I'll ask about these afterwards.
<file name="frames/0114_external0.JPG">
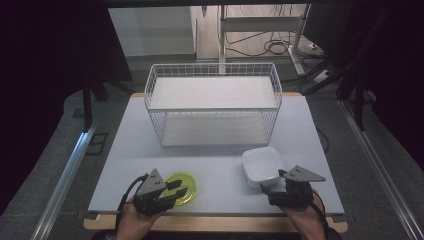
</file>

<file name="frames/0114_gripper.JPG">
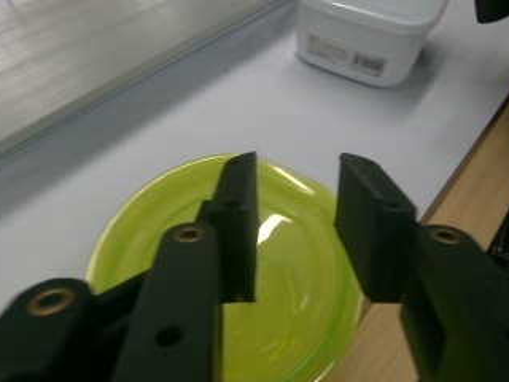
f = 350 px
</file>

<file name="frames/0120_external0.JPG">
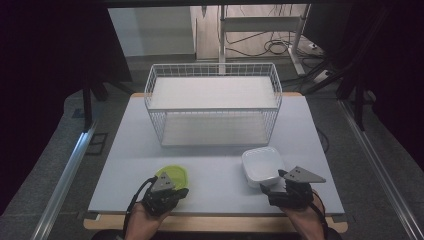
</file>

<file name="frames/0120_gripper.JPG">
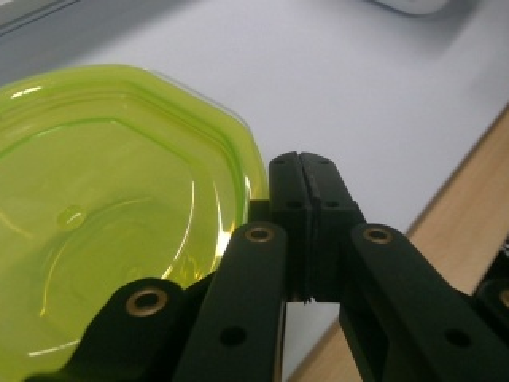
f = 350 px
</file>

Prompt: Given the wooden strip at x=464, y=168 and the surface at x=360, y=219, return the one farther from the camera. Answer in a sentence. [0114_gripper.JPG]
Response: That would be the wooden strip at x=464, y=168.

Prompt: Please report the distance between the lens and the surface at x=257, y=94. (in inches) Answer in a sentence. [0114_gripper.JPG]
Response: It's about 11.4 in away.

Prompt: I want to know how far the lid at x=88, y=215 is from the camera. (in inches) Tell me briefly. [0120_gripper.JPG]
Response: 6.0 in or so.

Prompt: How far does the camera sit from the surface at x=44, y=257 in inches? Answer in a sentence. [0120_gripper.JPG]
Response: That's 5.4 in.

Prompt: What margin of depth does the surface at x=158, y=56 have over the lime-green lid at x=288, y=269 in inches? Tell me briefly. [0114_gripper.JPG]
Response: About 4.5 in.

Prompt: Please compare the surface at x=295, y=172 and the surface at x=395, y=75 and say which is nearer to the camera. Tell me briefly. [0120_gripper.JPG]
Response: The surface at x=295, y=172, by the look of it.

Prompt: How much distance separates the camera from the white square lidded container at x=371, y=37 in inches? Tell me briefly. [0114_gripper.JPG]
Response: Depth: 10.2 in.

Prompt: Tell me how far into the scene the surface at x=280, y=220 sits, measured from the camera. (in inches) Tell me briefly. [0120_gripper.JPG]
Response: 3.5 in or so.

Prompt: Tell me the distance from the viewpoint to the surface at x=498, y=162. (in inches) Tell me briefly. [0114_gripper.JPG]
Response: Estimated at 10.3 in.

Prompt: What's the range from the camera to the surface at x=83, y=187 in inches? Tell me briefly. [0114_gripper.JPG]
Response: Depth: 9.2 in.

